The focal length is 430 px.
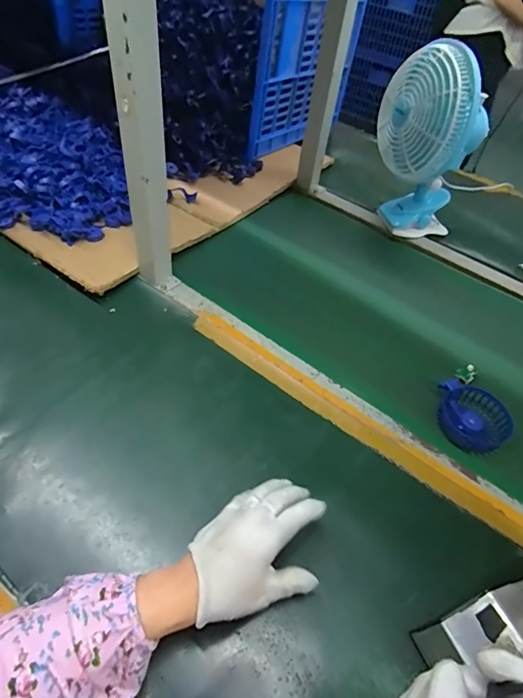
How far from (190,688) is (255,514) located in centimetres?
15.0

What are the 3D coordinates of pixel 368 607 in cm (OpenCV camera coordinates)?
(10.3, 24.8, 41.0)

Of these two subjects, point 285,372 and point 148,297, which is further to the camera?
point 148,297

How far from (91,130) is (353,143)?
0.607m

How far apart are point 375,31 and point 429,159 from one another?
6.706 feet

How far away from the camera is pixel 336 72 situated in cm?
73.9

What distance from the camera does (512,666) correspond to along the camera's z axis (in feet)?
0.699

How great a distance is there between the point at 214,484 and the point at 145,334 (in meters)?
0.241

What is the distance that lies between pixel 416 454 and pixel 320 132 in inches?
24.33

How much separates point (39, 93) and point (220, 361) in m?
0.746

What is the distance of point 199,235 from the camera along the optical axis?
0.761m

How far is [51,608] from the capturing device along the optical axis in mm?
350

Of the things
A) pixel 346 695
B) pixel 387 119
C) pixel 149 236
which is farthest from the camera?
pixel 387 119

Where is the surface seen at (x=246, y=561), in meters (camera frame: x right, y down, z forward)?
(-0.013, 0.184, 0.371)

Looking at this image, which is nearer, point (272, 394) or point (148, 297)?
point (272, 394)

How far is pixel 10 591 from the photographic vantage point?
0.400 meters

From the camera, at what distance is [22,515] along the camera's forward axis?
1.461 feet

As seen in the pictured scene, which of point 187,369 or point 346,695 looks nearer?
point 346,695

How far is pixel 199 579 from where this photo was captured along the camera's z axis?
36.0 centimetres

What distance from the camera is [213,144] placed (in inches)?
34.78

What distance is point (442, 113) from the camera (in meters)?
0.629

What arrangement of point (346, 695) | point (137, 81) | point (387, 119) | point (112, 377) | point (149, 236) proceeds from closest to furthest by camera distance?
point (346, 695) → point (137, 81) → point (112, 377) → point (149, 236) → point (387, 119)

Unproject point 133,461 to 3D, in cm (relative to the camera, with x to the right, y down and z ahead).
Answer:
(-14.6, 12.8, 49.2)
